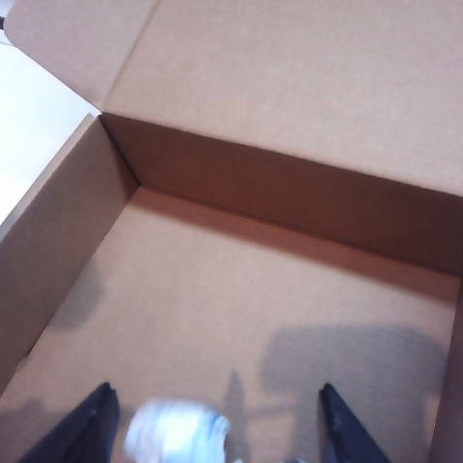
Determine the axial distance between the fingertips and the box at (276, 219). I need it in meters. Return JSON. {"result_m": 0.148}
